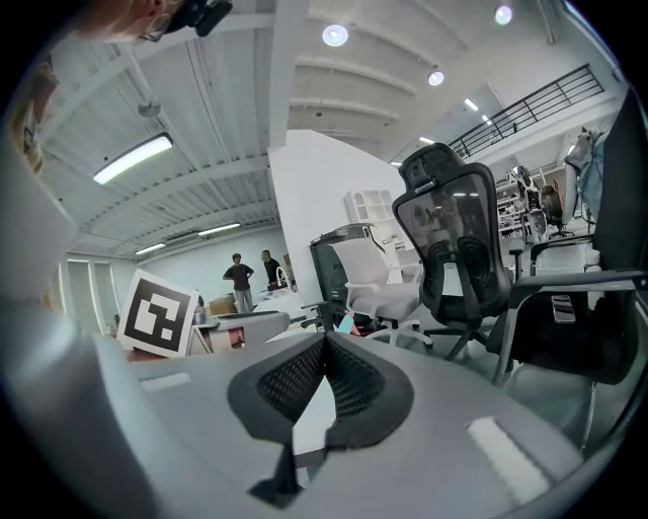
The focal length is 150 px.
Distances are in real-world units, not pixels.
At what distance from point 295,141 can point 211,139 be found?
65.68 inches

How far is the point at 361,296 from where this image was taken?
1041 millimetres

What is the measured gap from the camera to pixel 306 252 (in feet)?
5.814

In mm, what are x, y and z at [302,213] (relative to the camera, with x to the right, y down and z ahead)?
(-276, -519, 1775)

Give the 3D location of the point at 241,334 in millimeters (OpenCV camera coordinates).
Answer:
(-91, 84, 144)

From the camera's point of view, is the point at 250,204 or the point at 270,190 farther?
the point at 250,204

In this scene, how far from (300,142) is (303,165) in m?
0.575

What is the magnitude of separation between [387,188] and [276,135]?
8.210ft

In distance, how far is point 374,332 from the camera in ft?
3.650

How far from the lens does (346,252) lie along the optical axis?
117.3 cm

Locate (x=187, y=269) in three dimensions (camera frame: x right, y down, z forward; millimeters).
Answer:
(-4629, 412, 4123)

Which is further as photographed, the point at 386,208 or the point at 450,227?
the point at 386,208

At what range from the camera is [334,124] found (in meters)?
4.535

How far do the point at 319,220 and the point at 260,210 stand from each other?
203.5 centimetres

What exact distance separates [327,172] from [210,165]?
2.032 m

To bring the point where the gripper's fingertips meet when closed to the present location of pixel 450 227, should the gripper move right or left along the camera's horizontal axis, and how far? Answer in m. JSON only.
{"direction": "right", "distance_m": 0.564}

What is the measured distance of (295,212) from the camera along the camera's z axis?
1754 millimetres

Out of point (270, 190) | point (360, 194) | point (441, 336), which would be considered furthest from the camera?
point (270, 190)

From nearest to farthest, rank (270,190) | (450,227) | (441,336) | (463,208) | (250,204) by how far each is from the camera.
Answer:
(463,208) < (450,227) < (441,336) < (270,190) < (250,204)

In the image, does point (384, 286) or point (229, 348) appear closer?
point (229, 348)

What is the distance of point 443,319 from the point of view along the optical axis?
62.6 cm

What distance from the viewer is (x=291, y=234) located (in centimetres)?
174.3

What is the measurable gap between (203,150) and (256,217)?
282.8 centimetres

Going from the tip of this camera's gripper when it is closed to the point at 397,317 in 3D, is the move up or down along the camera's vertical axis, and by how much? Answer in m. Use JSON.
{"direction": "down", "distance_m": 0.290}

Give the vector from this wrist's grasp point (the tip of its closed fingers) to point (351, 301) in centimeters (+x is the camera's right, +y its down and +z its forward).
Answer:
(20.4, 28.0, 99.9)

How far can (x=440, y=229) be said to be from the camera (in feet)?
2.001

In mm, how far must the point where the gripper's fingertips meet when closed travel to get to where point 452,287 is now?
757
